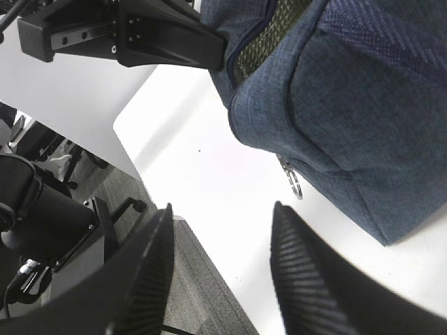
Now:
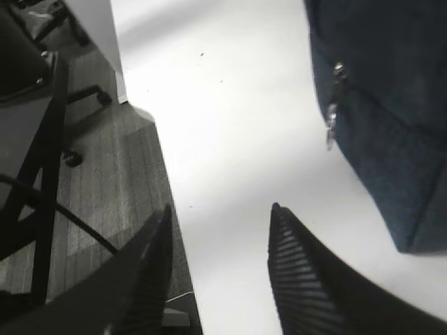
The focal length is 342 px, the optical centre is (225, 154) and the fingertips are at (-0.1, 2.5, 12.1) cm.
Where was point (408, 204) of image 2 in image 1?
[361, 214]
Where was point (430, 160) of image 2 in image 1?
[348, 186]
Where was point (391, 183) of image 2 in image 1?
[346, 205]
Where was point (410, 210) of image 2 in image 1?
[364, 217]
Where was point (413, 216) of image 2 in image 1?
[369, 221]
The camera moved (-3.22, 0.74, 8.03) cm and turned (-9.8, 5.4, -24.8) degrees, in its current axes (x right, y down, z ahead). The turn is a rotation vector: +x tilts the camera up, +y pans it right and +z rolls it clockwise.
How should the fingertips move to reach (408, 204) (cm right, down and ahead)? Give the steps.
Match in image 1: (361, 214)
Lens distortion: small
Without the rotation = (361, 214) rotated by (9.8, -5.4, 24.8) degrees = (300, 198)
Shift in x = 300 - 408 = -108 px
Pixels from centre = 300 - 225 = 75 px
Depth = (focal length × move right - pixels from centre × move ahead) / shift = (342 × (-3.22) - 75 × 8.03) / (-108) = (-1101.24 - 602.25) / (-108) = -1703.49 / (-108) = 15.8 cm
Right of the camera = (x - centre x) × depth / focal length = (408 - 225) × 15.8 / 342 = 8.5 cm
Down from the camera = (y - centre y) × depth / focal length = (204 - 154) × 15.8 / 342 = 2.3 cm
From the fingertips = (right, down, depth) - fingertips = (8.5, 2.3, 15.8) - (-0.1, 2.5, 12.1) = (8.6, -0.2, 3.7) cm
Between the fingers? no
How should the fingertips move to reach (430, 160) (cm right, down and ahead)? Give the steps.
Match in image 1: (348, 186)
Lens distortion: small
Without the rotation = (348, 186) rotated by (9.8, -5.4, 24.8) degrees = (301, 169)
Shift in x = 301 - 430 = -129 px
Pixels from centre = 301 - 225 = 76 px
Depth = (focal length × move right - pixels from centre × move ahead) / shift = (342 × (-3.22) - 76 × 8.03) / (-129) = (-1101.24 - 610.28) / (-129) = -1711.52 / (-129) = 13.3 cm
Right of the camera = (x - centre x) × depth / focal length = (430 - 225) × 13.3 / 342 = 8.0 cm
Down from the camera = (y - centre y) × depth / focal length = (160 - 154) × 13.3 / 342 = 0.2 cm
From the fingertips = (right, down, depth) - fingertips = (8.0, 0.2, 13.3) - (-0.1, 2.5, 12.1) = (8.1, -2.3, 1.2) cm
Between the fingers? no
